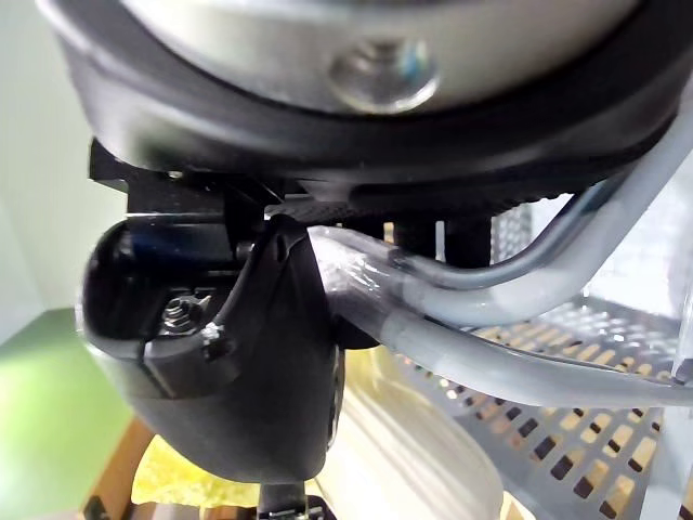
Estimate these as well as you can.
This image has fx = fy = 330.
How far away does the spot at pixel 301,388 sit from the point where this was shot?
~73 millimeters

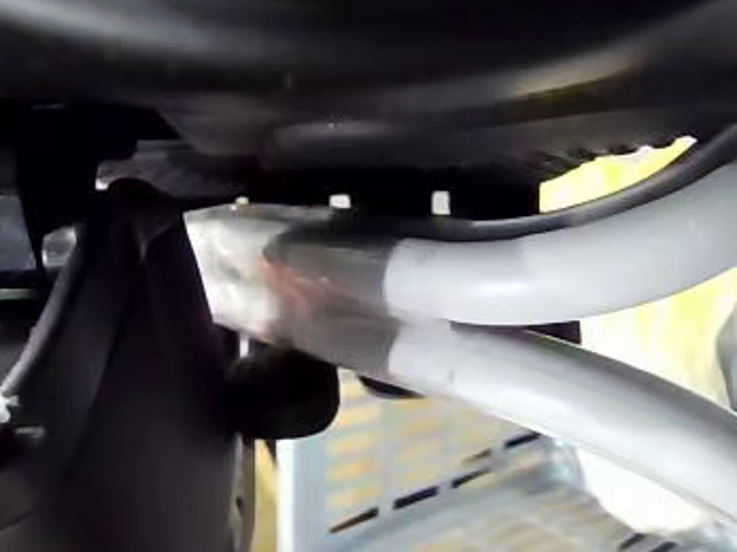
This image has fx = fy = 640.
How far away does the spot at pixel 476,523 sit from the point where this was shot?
~302 millimeters

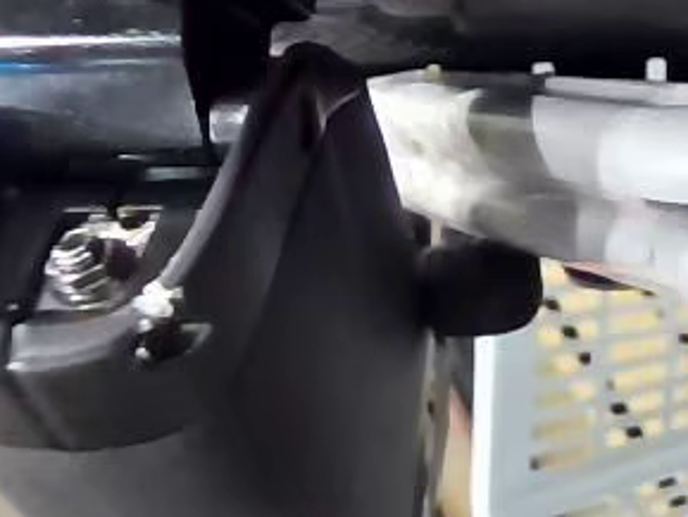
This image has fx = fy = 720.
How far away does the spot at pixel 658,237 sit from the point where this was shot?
~70 millimeters

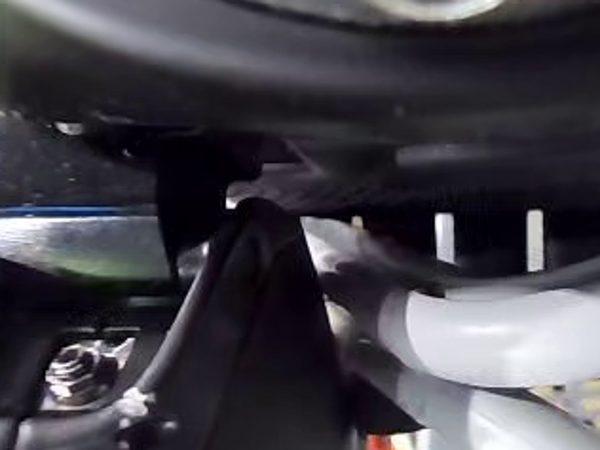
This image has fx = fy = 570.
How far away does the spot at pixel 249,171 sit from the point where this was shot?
~72 millimeters

